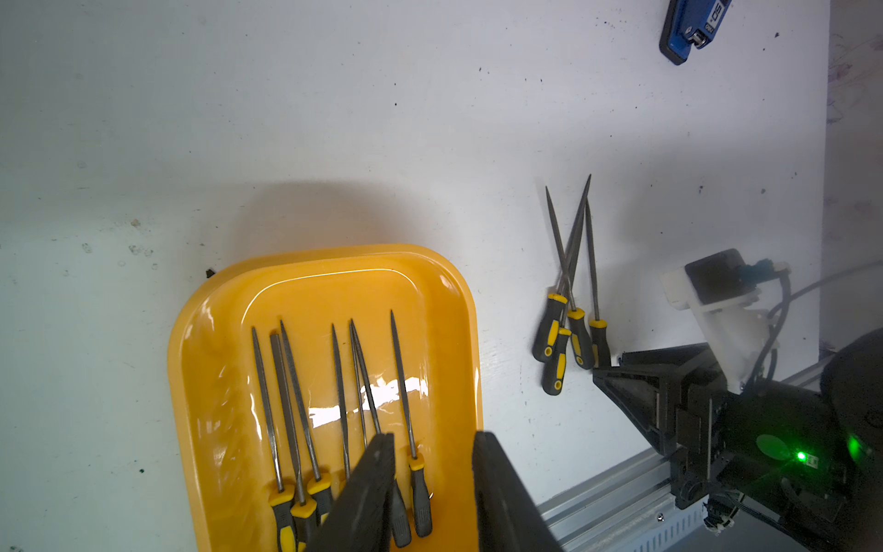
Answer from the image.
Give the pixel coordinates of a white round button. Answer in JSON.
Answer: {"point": null}
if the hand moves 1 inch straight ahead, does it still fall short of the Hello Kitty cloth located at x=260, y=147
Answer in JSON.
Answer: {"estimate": null}
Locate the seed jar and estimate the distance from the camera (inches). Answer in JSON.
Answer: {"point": null, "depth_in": null}
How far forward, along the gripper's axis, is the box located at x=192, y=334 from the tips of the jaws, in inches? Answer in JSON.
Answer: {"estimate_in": 2.5}
